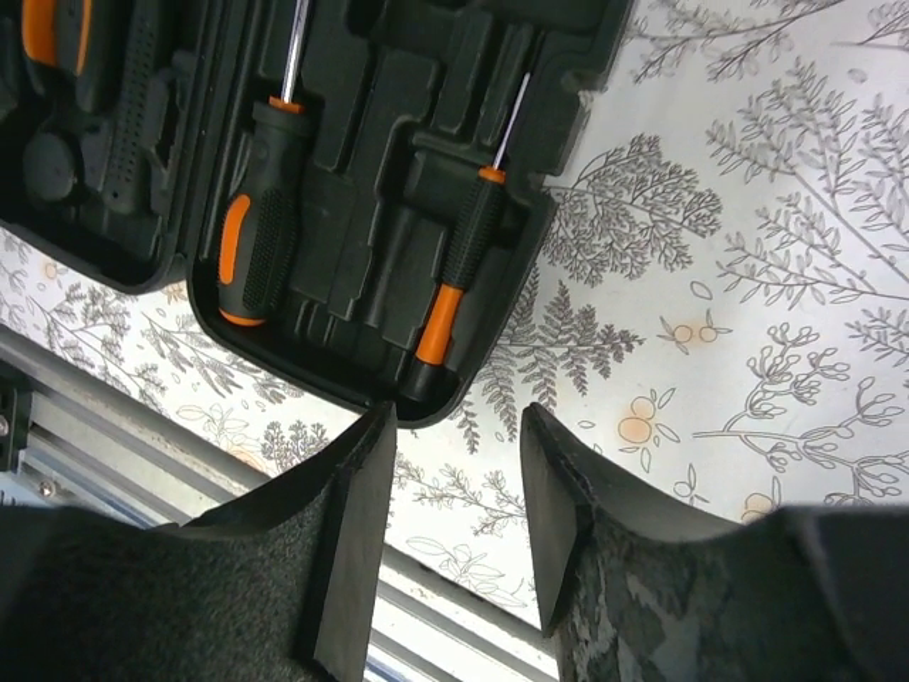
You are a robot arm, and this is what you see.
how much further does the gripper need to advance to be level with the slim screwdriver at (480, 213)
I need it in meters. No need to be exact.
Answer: 0.09
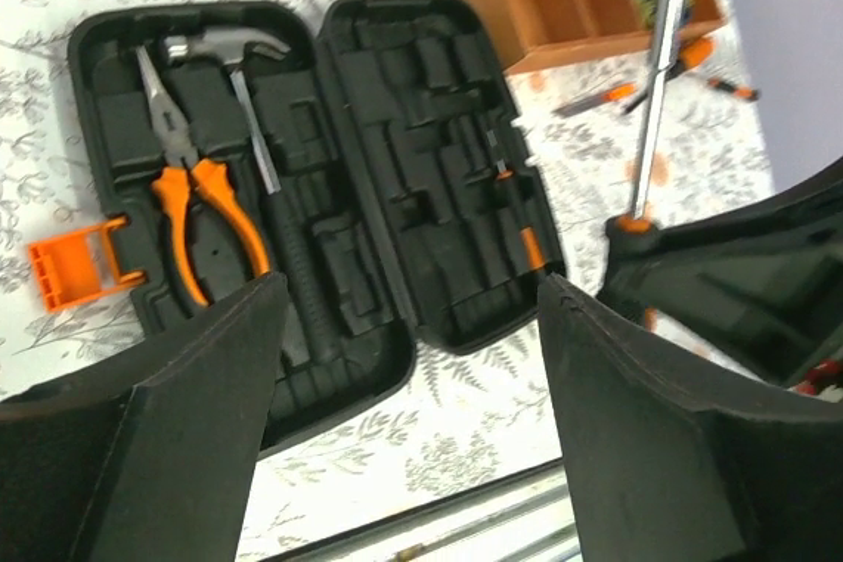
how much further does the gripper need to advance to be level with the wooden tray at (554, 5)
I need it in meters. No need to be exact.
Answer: 0.40
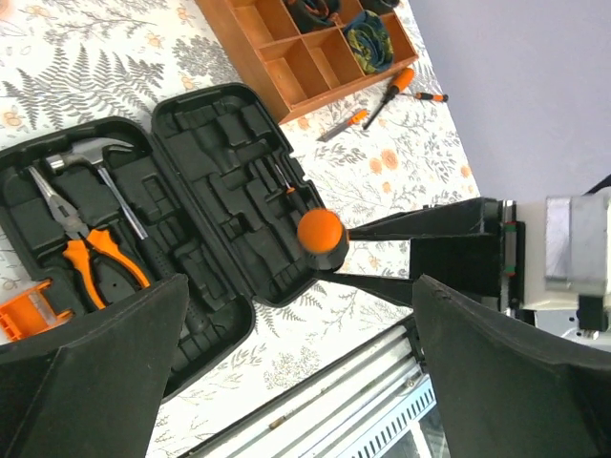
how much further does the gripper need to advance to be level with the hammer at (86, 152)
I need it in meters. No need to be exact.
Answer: 0.19
